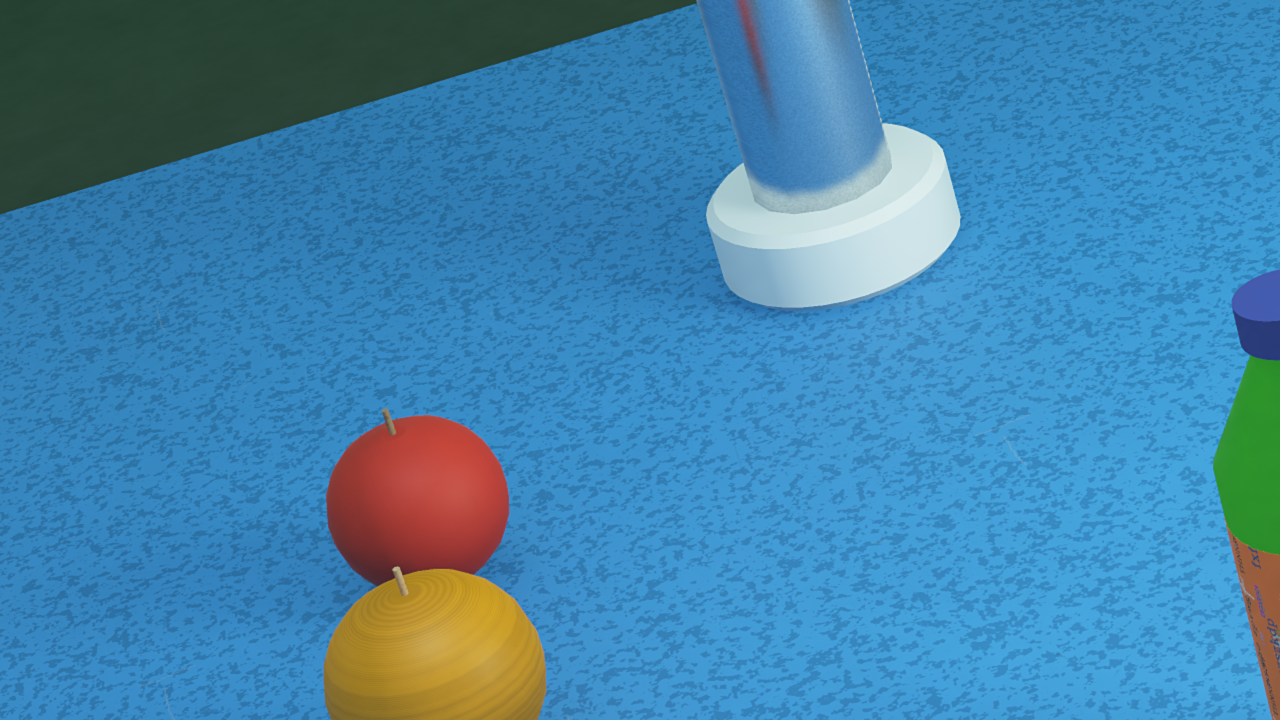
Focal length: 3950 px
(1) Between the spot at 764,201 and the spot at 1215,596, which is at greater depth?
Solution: spot at 764,201
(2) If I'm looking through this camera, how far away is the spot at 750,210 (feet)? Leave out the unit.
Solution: 5.2
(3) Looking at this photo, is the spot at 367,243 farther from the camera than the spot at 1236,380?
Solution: Yes
